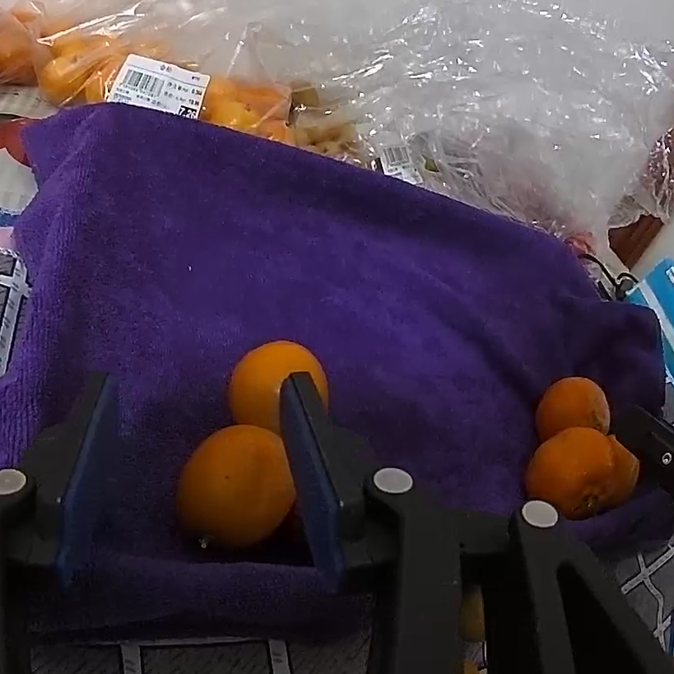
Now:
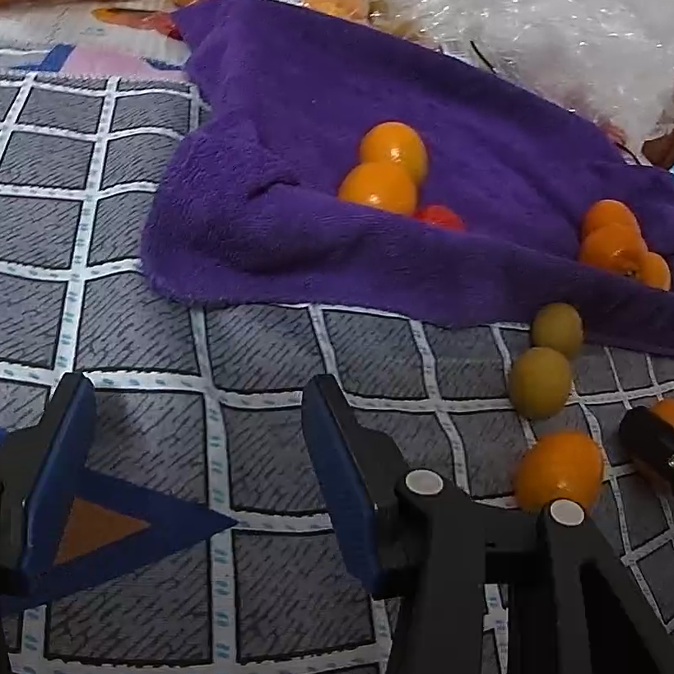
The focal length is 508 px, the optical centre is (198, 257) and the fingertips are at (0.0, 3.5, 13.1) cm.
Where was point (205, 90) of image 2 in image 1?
[31, 272]
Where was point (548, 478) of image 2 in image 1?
out of view
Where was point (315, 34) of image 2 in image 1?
[206, 157]
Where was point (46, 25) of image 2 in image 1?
out of view
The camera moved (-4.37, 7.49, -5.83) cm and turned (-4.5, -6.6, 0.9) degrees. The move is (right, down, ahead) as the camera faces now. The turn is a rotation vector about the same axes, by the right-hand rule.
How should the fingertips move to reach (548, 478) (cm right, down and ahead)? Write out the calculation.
In image 1: out of view, so can't triangulate
Depth by eye ≈ 11.7 cm
Right of the camera ≈ 10.7 cm
Down from the camera ≈ 6.8 cm
Offset = (right, down, depth) - fingertips = (10.7, 6.8, 11.7) - (0.0, 3.5, 13.1) = (10.7, 3.3, -1.4) cm
Between the fingers? no
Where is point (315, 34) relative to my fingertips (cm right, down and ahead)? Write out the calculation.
In image 1: (206, 157)
Lens distortion: too large to triangulate
Depth by eye ≈ 29.4 cm
Right of the camera ≈ 7.4 cm
Down from the camera ≈ -14.2 cm
Offset = (right, down, depth) - fingertips = (7.4, -14.2, 29.4) - (0.0, 3.5, 13.1) = (7.4, -17.7, 16.3) cm
Between the fingers? no
